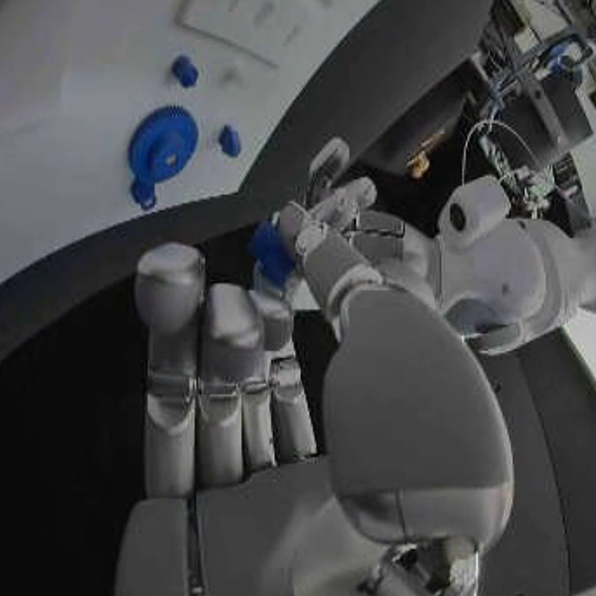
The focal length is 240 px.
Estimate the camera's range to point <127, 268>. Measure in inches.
The depth is 10.8 inches.

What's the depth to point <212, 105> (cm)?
Point <212, 105> sits about 17.5 centimetres away.

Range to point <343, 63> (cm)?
The camera is 23.6 centimetres from point <343, 63>.

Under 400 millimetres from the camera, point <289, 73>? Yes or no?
yes

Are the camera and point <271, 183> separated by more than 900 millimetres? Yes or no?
no

